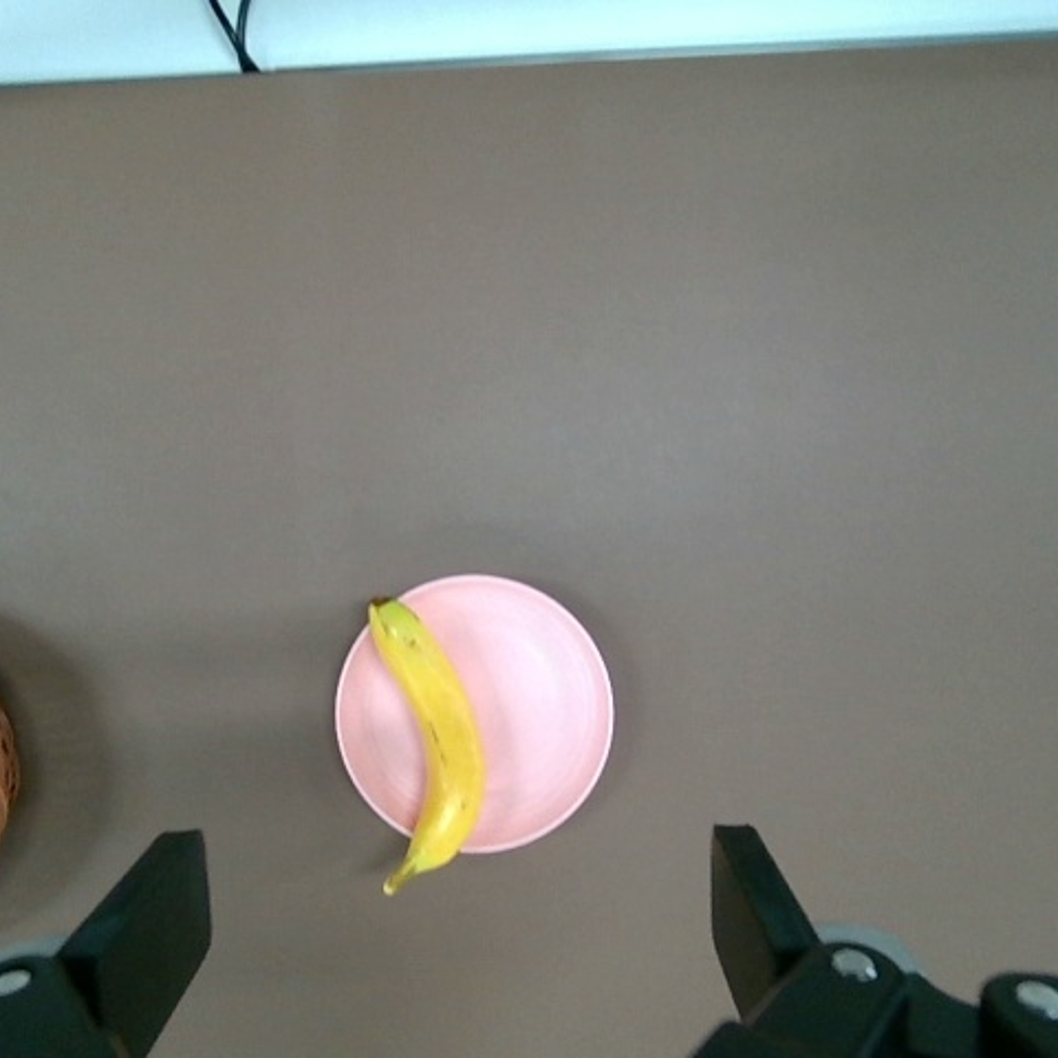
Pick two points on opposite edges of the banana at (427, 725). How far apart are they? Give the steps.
True size ≈ 17.0 cm
Edge pixels: (422, 622), (436, 866)
Size in the image = sqrt((436 - 422)^2 + (866 - 622)^2) = 244 px
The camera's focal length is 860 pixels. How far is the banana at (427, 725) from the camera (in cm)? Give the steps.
Depth = focal length * true size / size in the image = 860 * 17.0 / 244 = 59.9 cm
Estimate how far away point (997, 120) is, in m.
0.620
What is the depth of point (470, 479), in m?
0.625
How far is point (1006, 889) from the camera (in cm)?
63.2
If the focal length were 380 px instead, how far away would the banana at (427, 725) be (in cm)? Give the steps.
Depth = focal length * true size / size in the image = 380 * 17.0 / 244 = 26.5 cm
